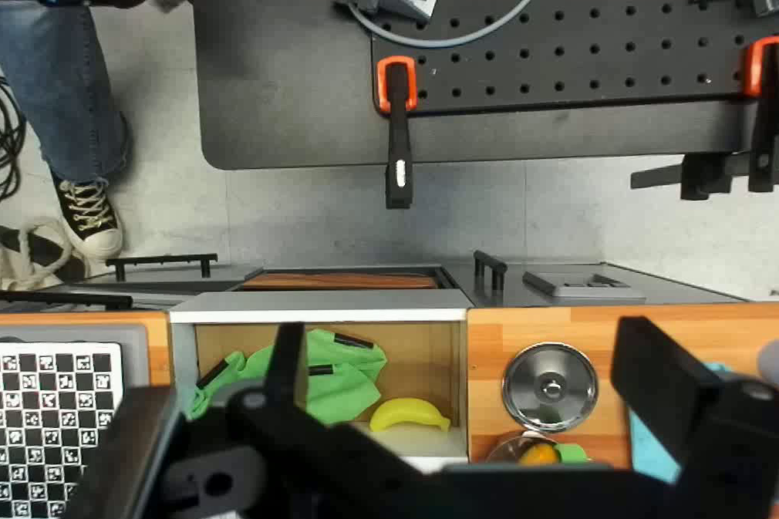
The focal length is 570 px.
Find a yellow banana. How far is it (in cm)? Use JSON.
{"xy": [406, 409], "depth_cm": 70.0}
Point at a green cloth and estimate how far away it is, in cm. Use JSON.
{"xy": [345, 392], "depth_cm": 67.5}
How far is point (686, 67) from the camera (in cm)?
43.2
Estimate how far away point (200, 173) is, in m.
1.200
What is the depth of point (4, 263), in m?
1.182
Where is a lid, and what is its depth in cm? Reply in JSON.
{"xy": [550, 376], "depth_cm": 58.4}
